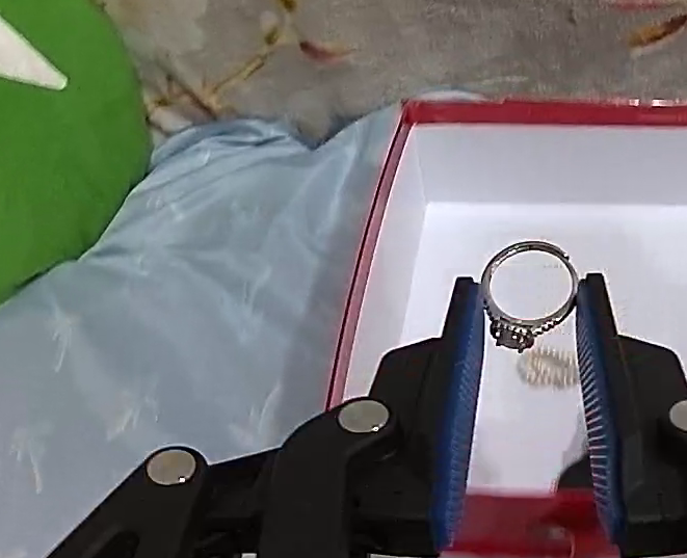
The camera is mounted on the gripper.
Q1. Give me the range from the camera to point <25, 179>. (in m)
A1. 0.467 m.

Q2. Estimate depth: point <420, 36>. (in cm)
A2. 44.8 cm.

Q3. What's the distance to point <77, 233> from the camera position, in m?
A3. 0.509 m.

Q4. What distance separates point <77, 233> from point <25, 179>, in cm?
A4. 6.4 cm.

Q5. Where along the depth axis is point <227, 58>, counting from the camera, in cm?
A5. 50.1 cm.

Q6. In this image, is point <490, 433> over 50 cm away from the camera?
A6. No.

